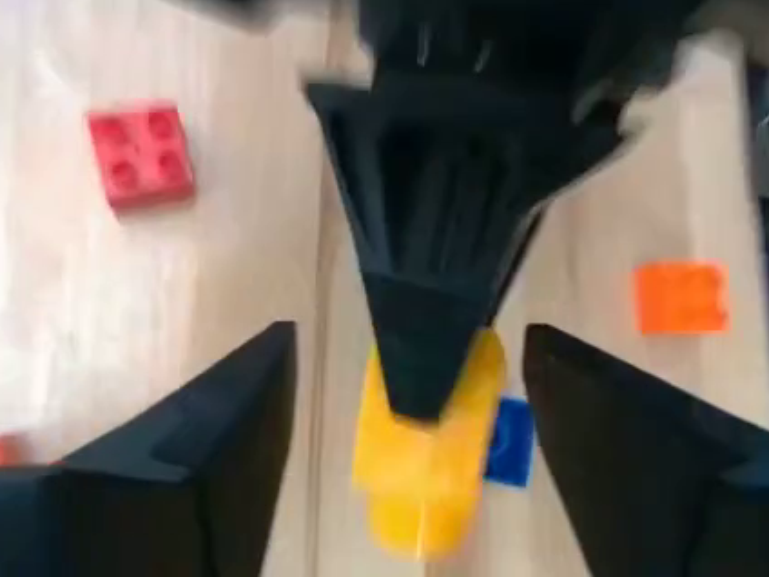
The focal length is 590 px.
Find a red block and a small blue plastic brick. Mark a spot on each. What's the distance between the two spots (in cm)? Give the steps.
Red block: at (140, 138), depth ≈ 20.8 cm
Small blue plastic brick: at (510, 447), depth ≈ 22.1 cm
Offset in the image plane ≈ 17.6 cm
Depth offset = 22.1 − 20.8 = 1.3 cm
Total distance = √(offset in the image plane² + depth offset²) = √(17.6² + 1.3²) = 17.6 cm
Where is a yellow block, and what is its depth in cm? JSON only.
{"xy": [418, 461], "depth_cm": 13.7}
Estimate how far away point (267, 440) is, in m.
0.084
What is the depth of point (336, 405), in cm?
22.7
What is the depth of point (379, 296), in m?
0.128
